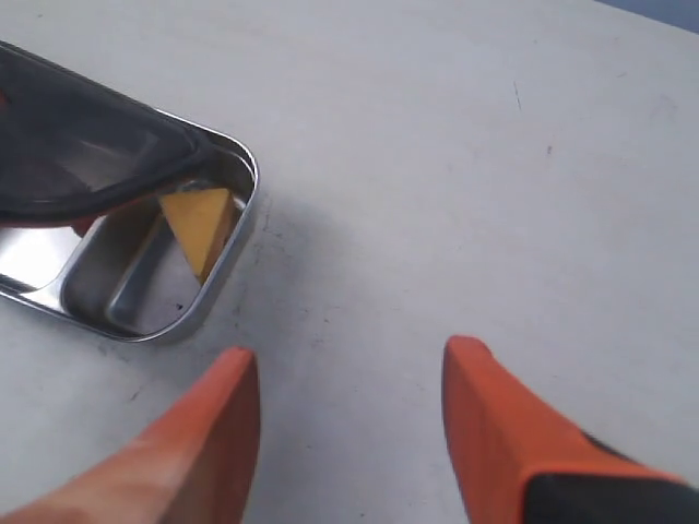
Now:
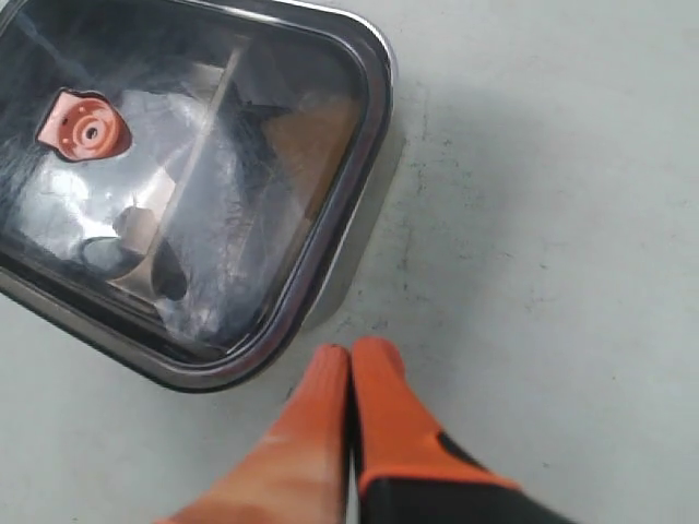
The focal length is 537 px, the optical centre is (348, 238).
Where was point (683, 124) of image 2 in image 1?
[411, 249]
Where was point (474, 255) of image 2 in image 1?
[285, 309]
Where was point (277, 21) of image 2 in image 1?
[183, 138]
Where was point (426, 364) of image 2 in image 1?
hidden
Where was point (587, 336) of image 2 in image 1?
[345, 365]
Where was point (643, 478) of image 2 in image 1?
[365, 454]
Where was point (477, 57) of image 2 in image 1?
[305, 187]
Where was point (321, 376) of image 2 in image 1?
on the gripper
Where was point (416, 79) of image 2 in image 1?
[265, 191]
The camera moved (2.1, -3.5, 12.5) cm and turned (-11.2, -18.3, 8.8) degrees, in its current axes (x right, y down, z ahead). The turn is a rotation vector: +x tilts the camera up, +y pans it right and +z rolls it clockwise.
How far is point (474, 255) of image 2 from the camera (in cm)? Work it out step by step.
In image 1: (285, 309)
Lens distortion: small
With the camera's turn undone = (285, 309) rotated by (11.2, 18.3, -8.8) degrees = (462, 199)
Parallax in y = 199 - 255 = -56 px
Pixels from centre = 199 - 238 = -39 px
Depth = (focal length · move down - pixels from centre · move ahead) / parallax = (537 · (-3.5) - (-39) · 12.5) / (-56) = (-1879.5 - (-487.5)) / (-56) = -1392 / (-56) = 24.9 cm
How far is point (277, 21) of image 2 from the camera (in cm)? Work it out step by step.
In image 1: (183, 138)
Lens distortion: small
With the camera's turn undone = (183, 138) rotated by (11.2, 18.3, -8.8) degrees = (334, 45)
Parallax in x = 334 - 277 = 57 px
Pixels from centre = 334 - 348 = -14 px
Depth = (focal length · move right - pixels from centre · move ahead) / parallax = (537 · 2.1 - (-14) · 12.5) / 57 = (1127.7 - (-175)) / 57 = 1302.7 / 57 = 22.9 cm
